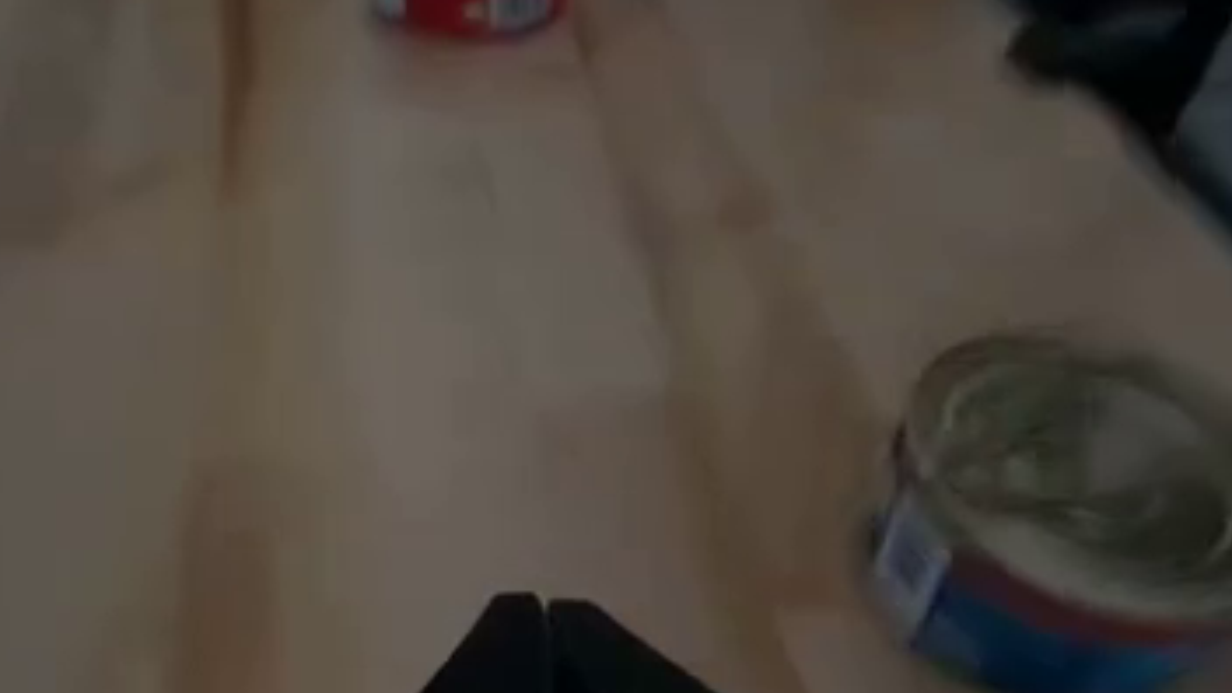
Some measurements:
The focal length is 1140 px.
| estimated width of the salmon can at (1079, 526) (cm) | 7.9 |
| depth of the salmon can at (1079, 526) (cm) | 23.8 |
